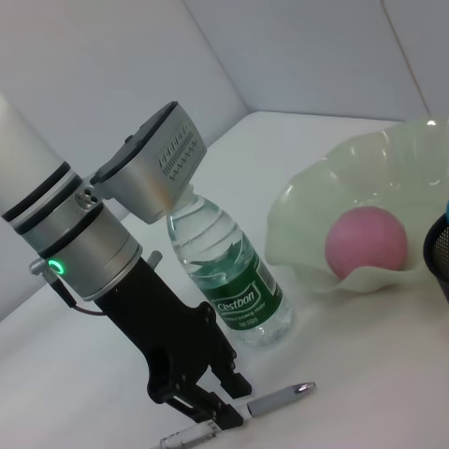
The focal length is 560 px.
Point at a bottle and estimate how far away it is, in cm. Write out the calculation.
Location: (214, 250)
Edges: (199, 287), (253, 248)
Span in the image = sqrt((253 - 199)**2 + (287 - 248)**2) = 67 px
Real span ~ 5.6 cm
Depth = focal length * real span / span in the image = 560 * 5.6 / 67 = 46.8 cm
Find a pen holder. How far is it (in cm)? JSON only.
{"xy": [442, 245], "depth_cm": 34.6}
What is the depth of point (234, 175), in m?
0.817
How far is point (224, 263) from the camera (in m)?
0.461
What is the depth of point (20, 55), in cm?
81.9
